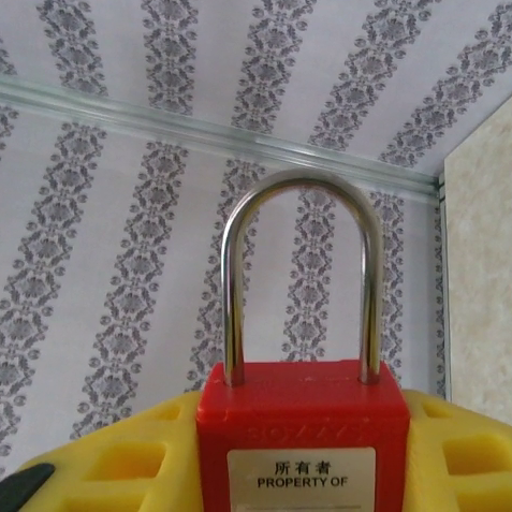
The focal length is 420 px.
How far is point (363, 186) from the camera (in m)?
0.781
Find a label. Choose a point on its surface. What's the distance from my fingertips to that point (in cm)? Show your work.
Where the fingertips would meet: pixel (288, 418), depth ≈ 9.3 cm
Label: pixel (302, 476), depth ≈ 7.7 cm
Forward = object depth − fingertip depth = 7.7 − 9.3 = -1.6 cm
Right of the fingertips ≈ 0.2 cm
Down from the fingertips ≈ 0.4 cm
Total distance = √(forward² + right² + down²) = √((-1.6)² + 0.2² + 0.4²) = 1.7 cm
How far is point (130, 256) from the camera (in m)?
0.643
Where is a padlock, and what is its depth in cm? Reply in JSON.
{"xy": [302, 415], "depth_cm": 7.5}
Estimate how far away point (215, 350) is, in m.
0.631
